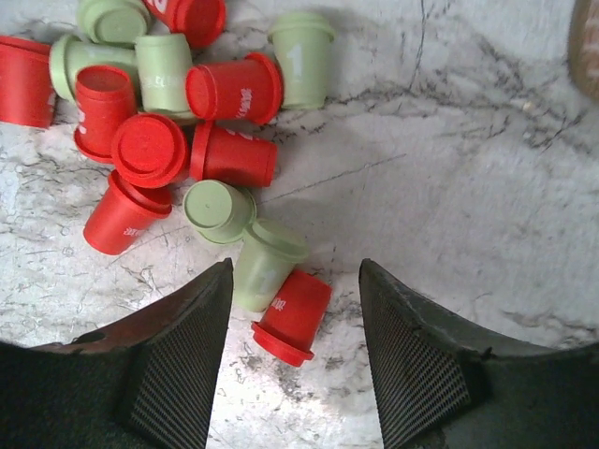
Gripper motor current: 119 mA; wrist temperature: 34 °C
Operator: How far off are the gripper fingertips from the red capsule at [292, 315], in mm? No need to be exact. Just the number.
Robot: 47
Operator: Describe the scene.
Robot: Small red and pale green cup-shaped items are scattered on a white and grey marbled surface, mostly towards the left. Two dark gripper fingers reach in from the bottom, and part of a brown object shows at the upper right edge.
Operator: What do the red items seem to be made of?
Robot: Probably plastic
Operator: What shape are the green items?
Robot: They are small tapered cylinders, like little cups with a wider rim at one end.
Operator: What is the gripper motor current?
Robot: The gripper motor current is 119 mA.
